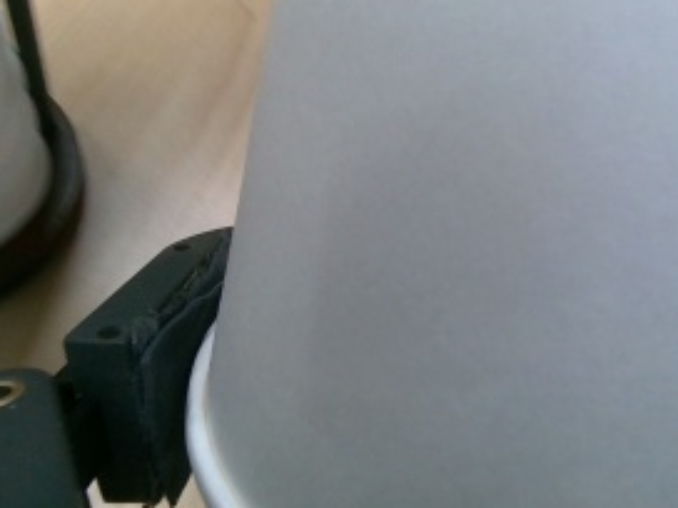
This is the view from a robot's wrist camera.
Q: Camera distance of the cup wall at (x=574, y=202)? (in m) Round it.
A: roughly 0.04m
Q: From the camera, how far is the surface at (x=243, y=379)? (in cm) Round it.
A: roughly 7cm
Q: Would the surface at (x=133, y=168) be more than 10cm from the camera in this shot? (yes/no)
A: yes
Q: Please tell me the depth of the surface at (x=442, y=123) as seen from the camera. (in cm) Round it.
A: roughly 5cm
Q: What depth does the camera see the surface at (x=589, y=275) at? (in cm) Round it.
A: roughly 5cm
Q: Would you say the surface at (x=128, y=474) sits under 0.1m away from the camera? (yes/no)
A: yes
